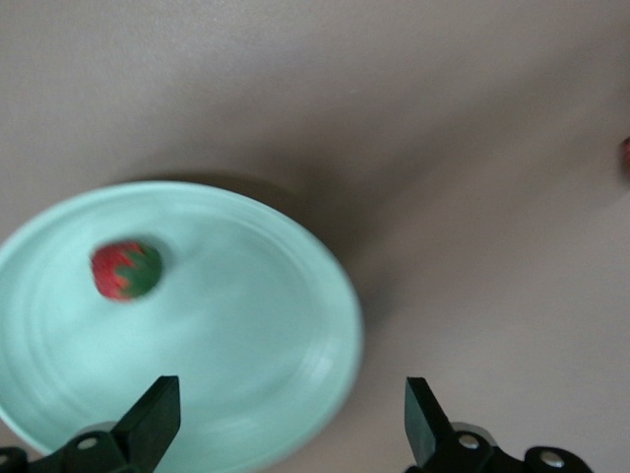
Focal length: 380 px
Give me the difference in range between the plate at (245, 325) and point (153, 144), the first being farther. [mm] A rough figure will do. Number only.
42
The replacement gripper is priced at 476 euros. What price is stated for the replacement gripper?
The stated price of the replacement gripper is 476 euros.
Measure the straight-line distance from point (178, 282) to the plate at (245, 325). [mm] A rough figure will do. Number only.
48
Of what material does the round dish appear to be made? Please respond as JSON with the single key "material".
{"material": "plastic"}
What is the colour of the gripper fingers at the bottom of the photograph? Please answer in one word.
Black
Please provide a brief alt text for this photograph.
Strawberry on a round plate
